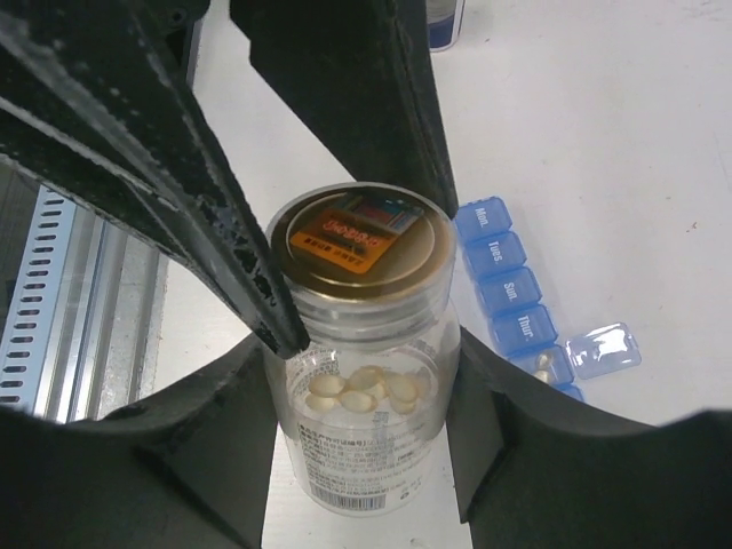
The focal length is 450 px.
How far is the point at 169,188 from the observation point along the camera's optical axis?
63mm

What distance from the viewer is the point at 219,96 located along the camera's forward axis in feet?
1.314

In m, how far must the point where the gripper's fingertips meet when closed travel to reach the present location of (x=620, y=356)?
0.235

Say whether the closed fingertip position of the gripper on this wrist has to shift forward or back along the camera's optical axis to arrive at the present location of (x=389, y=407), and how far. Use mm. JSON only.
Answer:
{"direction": "back", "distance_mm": 49}

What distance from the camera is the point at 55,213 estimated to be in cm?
37.4

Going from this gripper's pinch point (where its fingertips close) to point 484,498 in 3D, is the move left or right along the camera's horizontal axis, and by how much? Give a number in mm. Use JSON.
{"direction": "right", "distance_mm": 26}

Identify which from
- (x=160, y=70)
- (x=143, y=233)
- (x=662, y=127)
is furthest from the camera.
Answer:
(x=662, y=127)

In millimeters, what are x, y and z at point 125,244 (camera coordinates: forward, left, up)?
(361, 198, 27)

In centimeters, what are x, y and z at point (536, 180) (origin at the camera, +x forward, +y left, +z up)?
(35.7, -13.6, 7.9)

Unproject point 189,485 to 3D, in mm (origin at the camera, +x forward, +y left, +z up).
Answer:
(67, 27, -32)

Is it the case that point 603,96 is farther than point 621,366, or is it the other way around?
point 603,96

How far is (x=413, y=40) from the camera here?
80mm

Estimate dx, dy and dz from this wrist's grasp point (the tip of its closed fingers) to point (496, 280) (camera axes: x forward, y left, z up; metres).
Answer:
(0.160, -0.091, 0.015)

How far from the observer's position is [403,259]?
8.6cm

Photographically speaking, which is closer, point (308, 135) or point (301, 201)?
point (301, 201)

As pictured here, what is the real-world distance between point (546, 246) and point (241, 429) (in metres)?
0.299

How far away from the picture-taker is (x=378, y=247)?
87 mm

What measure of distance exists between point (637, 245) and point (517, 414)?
319mm

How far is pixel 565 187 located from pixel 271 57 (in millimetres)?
311

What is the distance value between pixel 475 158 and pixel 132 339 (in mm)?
305

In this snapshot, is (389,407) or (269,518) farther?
(269,518)

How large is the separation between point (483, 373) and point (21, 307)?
39.1 centimetres

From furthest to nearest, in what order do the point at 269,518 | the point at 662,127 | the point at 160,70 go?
the point at 662,127, the point at 269,518, the point at 160,70

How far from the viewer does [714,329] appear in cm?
31.2

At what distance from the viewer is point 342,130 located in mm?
101

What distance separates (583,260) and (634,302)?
0.150 ft

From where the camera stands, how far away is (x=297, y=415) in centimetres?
10.5
